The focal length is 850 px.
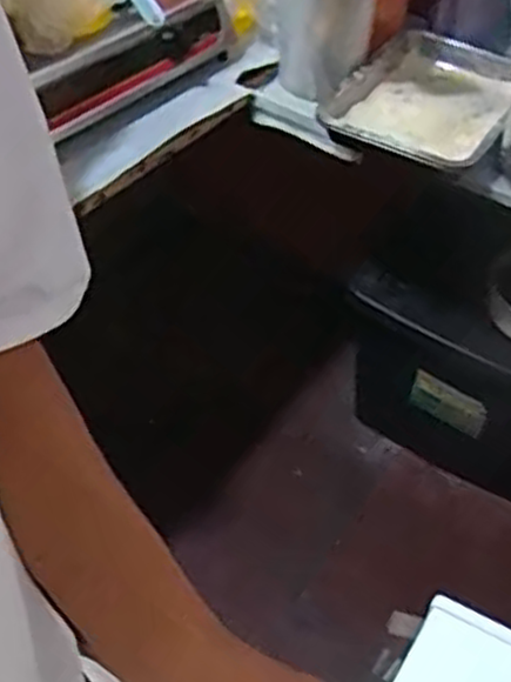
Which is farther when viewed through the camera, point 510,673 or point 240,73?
point 240,73

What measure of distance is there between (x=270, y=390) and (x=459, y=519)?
48.0 cm

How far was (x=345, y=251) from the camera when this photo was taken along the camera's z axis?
5.234ft

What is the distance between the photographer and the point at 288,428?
185.1cm

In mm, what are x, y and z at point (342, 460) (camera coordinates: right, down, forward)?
(188, 259, 1806)

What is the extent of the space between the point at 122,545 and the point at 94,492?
3.0 centimetres

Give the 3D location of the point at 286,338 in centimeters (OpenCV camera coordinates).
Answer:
(6.5, -0.1, 176.0)

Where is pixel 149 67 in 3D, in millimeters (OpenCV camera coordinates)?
(-160, -414, 1354)

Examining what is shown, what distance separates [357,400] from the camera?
175.5cm

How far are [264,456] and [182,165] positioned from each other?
63.3 cm

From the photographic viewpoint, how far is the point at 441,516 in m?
1.694

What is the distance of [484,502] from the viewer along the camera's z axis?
65.56 inches

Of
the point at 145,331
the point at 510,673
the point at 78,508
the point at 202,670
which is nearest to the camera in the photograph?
the point at 202,670

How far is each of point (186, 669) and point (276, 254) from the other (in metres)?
1.346

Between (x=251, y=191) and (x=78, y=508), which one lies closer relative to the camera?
(x=78, y=508)

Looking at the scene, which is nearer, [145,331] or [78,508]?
[78,508]

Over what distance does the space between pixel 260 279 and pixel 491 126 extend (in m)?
0.577

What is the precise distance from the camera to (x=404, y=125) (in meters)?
1.400

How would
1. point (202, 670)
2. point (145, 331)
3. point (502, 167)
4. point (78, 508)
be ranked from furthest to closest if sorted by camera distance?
1. point (145, 331)
2. point (502, 167)
3. point (78, 508)
4. point (202, 670)

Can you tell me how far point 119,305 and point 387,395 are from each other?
0.609m

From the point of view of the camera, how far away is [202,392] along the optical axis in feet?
6.169

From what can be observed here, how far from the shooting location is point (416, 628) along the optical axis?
22.87 inches

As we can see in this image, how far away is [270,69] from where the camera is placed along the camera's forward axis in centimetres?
146.6
